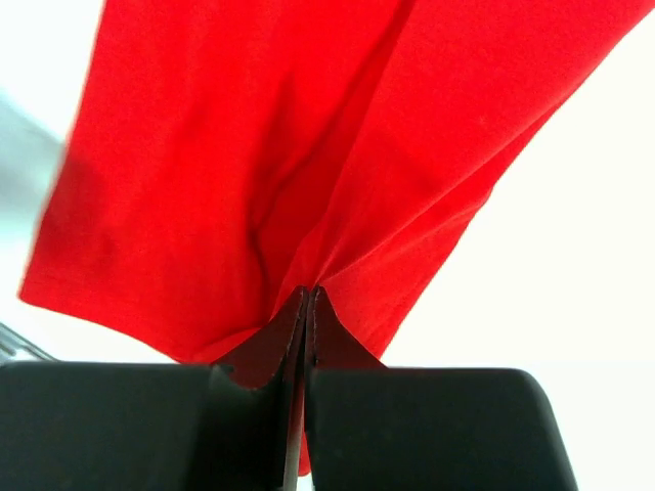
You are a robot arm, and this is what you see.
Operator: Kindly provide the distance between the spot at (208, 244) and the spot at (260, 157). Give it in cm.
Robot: 5.9 centimetres
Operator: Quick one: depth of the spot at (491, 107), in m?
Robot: 0.178 metres
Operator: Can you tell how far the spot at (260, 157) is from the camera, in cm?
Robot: 20.6 centimetres
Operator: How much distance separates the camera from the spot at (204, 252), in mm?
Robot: 228 millimetres
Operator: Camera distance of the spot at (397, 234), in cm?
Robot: 19.8 centimetres
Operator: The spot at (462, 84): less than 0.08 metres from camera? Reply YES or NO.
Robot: NO
